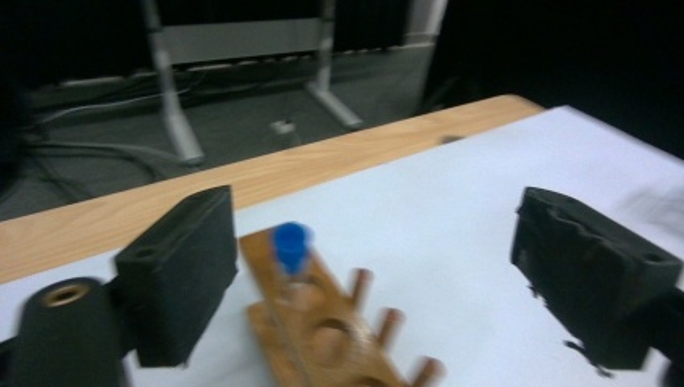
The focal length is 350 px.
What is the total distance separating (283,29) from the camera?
1.610 meters

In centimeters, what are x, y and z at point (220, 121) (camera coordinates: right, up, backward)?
(-55.7, 33.3, -160.1)

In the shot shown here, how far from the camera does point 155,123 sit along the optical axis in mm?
1554

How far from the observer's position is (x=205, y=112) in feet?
5.423

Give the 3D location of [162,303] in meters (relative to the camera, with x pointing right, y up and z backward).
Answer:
(-0.033, -0.020, -0.063)

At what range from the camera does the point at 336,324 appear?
16.3cm

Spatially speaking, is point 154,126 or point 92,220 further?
point 154,126

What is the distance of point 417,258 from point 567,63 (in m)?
1.080

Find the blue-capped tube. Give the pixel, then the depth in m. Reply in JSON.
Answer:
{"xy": [291, 249], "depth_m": 0.146}

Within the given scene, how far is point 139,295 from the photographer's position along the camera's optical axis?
2.48 inches

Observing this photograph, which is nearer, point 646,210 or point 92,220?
point 92,220

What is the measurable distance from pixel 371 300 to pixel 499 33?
1.346 meters

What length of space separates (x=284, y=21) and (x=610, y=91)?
4.213 ft

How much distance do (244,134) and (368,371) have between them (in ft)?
4.914

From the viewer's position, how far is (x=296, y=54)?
220.0cm

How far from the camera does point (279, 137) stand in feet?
5.080

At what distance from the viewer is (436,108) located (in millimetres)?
1702

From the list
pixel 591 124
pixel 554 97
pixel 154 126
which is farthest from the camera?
pixel 154 126
